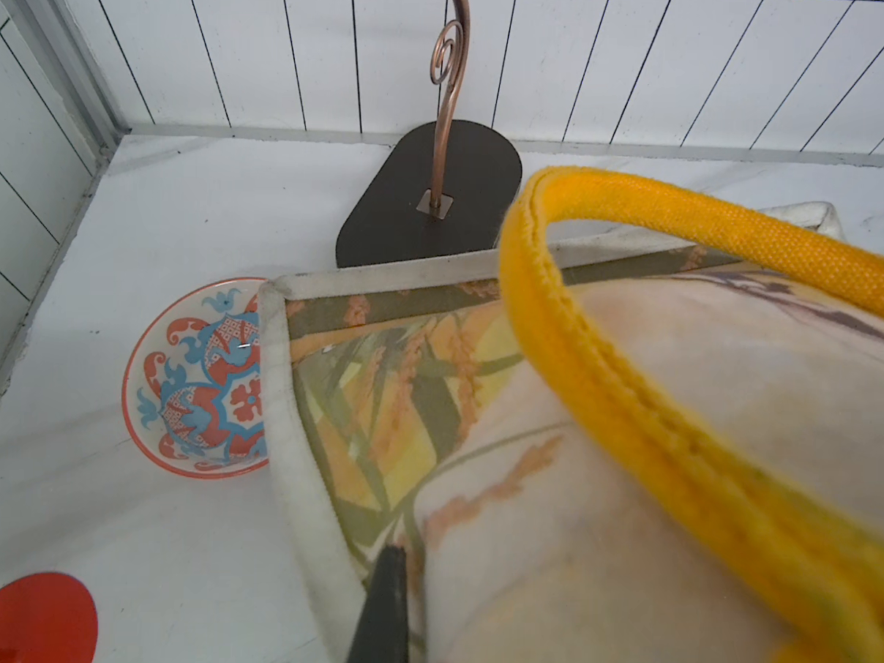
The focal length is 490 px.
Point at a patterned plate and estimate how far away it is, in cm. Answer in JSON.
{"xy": [192, 388], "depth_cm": 30.8}
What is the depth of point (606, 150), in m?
0.50
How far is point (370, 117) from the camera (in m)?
0.48
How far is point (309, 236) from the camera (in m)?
0.41
